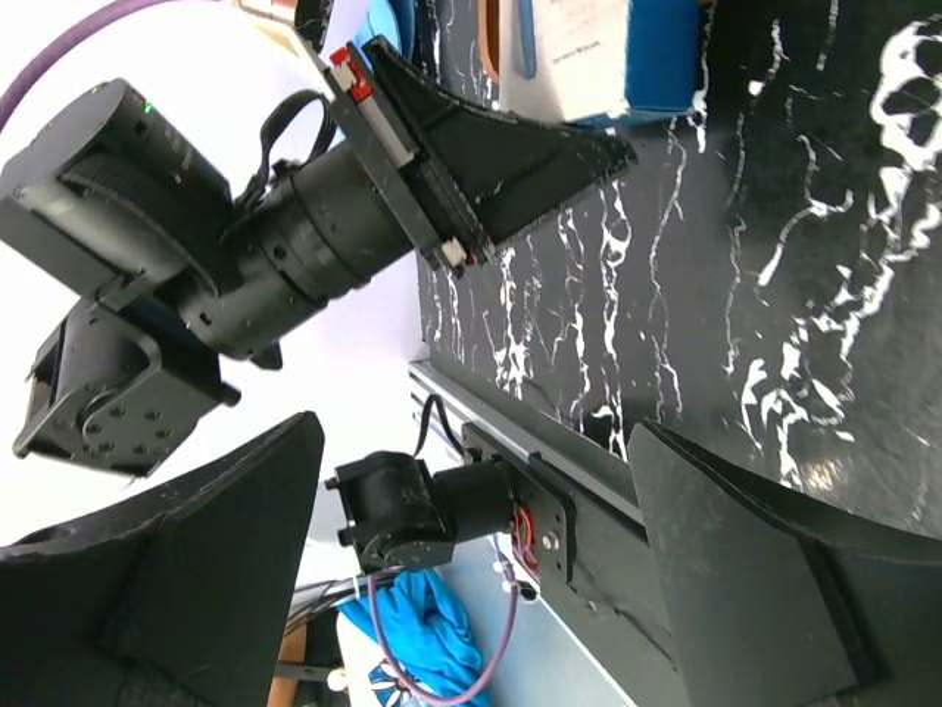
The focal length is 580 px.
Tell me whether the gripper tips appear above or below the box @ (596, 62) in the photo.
In the photo, the gripper tips are below the box @ (596, 62).

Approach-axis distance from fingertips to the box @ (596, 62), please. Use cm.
Something like 15.2 cm.

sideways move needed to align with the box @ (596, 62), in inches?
My estimate is 1.9 in right.

